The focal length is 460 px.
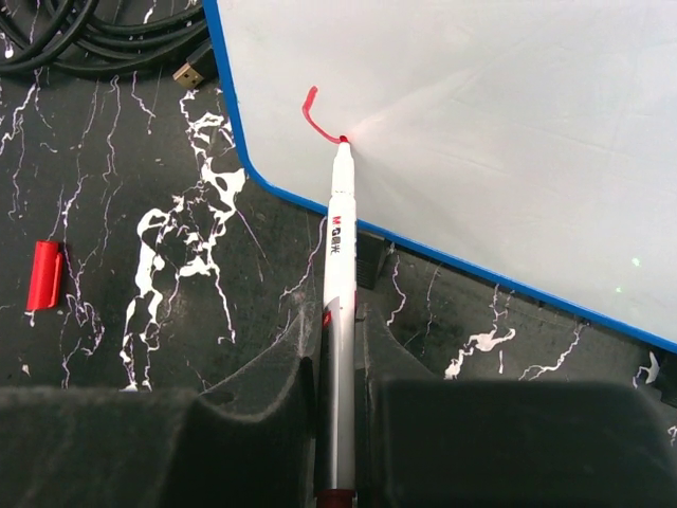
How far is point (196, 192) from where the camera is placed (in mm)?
266

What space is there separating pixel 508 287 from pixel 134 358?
0.213 metres

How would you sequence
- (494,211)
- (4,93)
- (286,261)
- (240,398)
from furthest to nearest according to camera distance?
1. (4,93)
2. (286,261)
3. (494,211)
4. (240,398)

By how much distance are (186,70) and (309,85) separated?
0.117 meters

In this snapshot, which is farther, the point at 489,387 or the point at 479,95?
the point at 479,95

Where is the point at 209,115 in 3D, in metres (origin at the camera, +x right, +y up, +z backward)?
(-0.072, 0.078, -0.265)

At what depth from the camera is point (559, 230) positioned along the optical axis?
0.165 meters

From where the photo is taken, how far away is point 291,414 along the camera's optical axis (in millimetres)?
59

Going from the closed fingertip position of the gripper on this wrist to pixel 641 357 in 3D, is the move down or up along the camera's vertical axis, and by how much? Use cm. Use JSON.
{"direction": "down", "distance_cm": 3.0}

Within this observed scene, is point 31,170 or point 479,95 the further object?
point 31,170

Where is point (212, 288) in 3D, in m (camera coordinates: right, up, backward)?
(-0.071, -0.019, -0.262)

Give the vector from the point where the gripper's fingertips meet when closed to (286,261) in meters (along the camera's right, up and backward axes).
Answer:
(-0.029, 0.015, -0.102)

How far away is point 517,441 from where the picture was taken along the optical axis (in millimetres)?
31

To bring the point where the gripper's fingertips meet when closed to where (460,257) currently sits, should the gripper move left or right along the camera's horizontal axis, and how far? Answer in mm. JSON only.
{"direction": "right", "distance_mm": 53}

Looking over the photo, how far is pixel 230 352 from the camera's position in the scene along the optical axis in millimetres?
258

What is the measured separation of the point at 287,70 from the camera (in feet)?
0.552

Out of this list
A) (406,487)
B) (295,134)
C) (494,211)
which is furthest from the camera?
(295,134)

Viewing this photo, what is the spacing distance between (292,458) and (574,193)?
5.36 inches

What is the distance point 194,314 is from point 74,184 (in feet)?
0.365

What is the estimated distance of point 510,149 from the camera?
0.149 meters

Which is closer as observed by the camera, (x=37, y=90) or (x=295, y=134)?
(x=295, y=134)

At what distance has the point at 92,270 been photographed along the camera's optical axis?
0.281 metres

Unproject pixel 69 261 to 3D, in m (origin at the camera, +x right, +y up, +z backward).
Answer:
(-0.162, -0.005, -0.285)

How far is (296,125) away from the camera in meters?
0.188

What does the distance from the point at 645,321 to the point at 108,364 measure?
0.281 meters

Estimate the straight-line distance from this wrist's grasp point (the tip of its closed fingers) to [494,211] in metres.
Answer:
0.073

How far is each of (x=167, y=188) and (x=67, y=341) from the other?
11.2 centimetres
